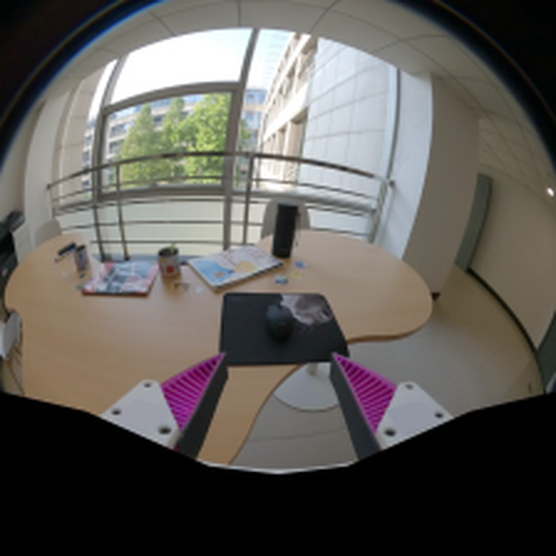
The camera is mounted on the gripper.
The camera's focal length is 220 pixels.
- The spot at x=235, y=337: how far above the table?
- About 0.0 cm
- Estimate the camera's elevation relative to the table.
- About 37.3 cm
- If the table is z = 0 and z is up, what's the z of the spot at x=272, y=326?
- About 2.4 cm
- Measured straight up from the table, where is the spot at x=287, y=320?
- About 3.6 cm
